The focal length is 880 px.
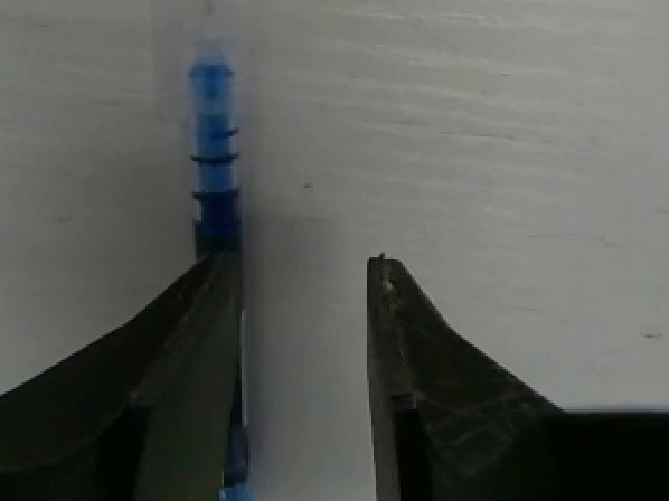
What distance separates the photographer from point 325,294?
0.196 m

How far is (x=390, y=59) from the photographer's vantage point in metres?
0.174

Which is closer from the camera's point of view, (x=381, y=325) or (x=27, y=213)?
(x=381, y=325)

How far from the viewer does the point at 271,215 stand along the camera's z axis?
186 mm

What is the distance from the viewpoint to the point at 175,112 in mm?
175

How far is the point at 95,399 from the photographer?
0.284ft

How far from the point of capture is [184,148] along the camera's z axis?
17.8cm

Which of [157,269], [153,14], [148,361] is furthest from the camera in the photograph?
[157,269]

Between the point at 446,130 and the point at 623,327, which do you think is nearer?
the point at 446,130

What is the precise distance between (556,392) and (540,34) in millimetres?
86

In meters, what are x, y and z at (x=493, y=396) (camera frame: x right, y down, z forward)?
(0.016, 0.014, 0.088)

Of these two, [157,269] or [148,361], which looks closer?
[148,361]

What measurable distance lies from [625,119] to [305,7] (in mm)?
72

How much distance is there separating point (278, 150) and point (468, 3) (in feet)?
0.159

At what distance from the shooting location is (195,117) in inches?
6.74

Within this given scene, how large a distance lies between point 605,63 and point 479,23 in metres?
0.028

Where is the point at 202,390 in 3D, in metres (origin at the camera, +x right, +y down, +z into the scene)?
(-0.017, 0.017, 0.112)

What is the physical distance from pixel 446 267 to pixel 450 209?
0.046ft

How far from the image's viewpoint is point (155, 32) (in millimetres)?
168

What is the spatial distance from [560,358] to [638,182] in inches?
1.81

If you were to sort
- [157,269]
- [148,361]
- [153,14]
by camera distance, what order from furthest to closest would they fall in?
[157,269] → [153,14] → [148,361]

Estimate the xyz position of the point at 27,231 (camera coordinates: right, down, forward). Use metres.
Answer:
(-0.064, -0.004, 0.183)

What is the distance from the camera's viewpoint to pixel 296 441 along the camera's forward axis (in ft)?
0.696
